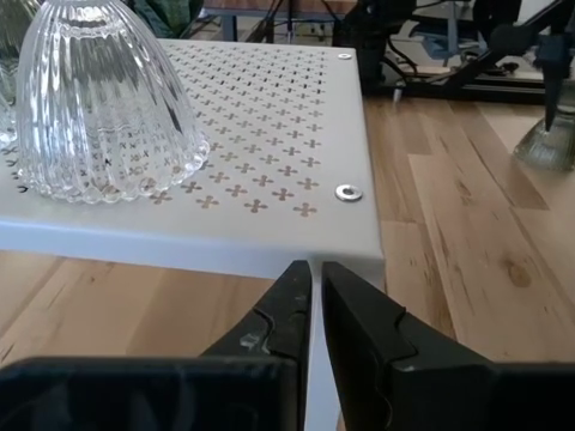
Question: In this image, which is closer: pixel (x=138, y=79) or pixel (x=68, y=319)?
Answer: pixel (x=138, y=79)

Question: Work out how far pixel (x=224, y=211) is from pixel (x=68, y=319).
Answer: 21.2 centimeters

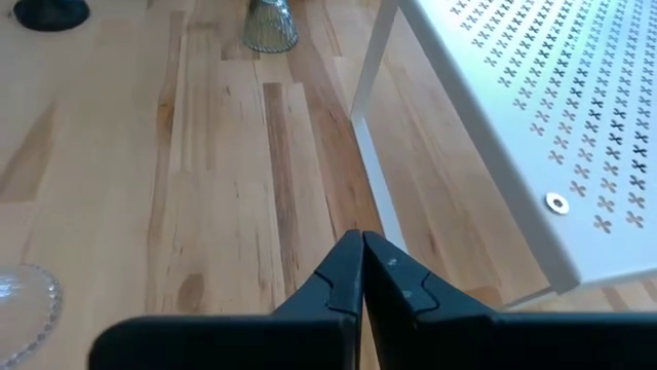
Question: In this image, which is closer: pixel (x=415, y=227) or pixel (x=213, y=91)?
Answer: pixel (x=415, y=227)

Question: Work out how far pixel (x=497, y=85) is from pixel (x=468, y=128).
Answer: 2.9 centimeters

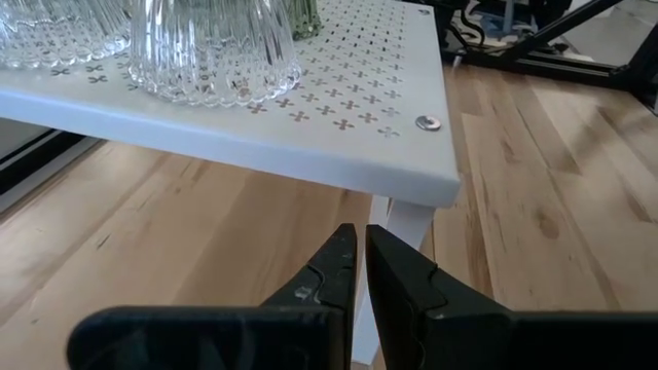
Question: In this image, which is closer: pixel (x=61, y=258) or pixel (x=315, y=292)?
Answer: pixel (x=315, y=292)

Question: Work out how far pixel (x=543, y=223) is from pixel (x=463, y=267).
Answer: 11.2 centimeters

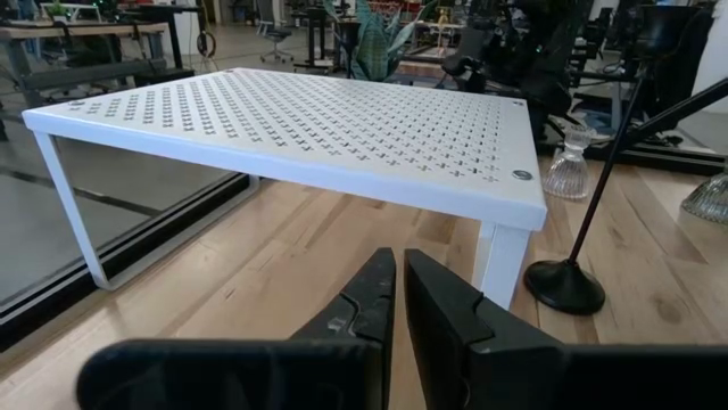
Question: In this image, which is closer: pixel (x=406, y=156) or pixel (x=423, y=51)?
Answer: pixel (x=406, y=156)

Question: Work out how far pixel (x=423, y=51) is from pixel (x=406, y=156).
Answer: 203.7 centimeters

